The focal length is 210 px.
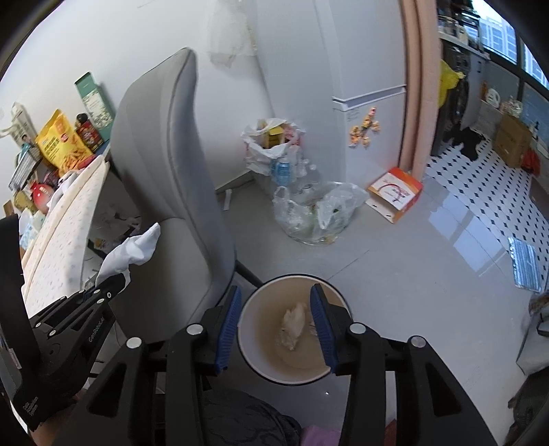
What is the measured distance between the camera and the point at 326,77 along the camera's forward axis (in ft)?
1.80

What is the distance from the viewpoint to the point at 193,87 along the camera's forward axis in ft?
0.86

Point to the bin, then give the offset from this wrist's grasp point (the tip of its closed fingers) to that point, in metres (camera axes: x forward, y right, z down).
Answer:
(261,343), offset (0.378, -0.036, 0.250)

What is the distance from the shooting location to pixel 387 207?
0.94 m

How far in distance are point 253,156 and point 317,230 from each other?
45.4 centimetres

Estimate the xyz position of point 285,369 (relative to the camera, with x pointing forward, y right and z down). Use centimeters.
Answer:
(48.6, 3.1, 36.2)

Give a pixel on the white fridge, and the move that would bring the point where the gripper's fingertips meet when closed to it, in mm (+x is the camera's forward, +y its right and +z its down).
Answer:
(371,103), offset (494, 365, -537)

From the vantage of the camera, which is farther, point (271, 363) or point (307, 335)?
point (307, 335)

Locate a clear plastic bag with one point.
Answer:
[316, 213]

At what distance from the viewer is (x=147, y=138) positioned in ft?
1.45

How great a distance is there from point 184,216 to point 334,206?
1.911 feet

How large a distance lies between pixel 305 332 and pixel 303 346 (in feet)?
0.14

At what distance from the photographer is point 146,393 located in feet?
0.16

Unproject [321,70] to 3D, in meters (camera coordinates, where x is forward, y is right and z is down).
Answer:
(0.540, 0.158, -0.558)

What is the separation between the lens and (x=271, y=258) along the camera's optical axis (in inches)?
38.30

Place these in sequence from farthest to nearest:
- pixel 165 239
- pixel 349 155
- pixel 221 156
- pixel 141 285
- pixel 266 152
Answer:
pixel 221 156 > pixel 266 152 > pixel 349 155 > pixel 165 239 > pixel 141 285

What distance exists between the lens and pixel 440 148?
3.732ft

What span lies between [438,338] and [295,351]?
60.9 cm

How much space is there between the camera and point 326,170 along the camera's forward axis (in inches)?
36.80

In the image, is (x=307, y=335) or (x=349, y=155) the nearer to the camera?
(x=307, y=335)
